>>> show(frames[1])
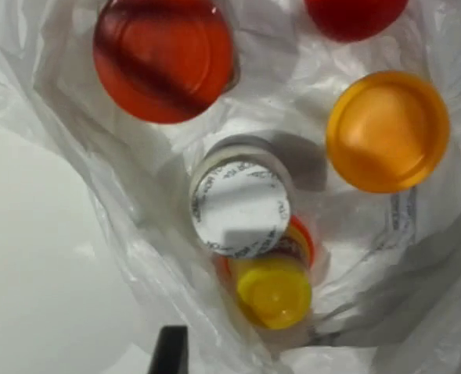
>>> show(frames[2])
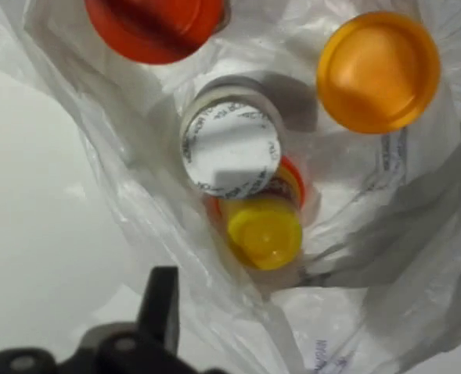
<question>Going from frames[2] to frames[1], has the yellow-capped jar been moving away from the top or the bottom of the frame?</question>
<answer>the top</answer>
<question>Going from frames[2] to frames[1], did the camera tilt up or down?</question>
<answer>up</answer>
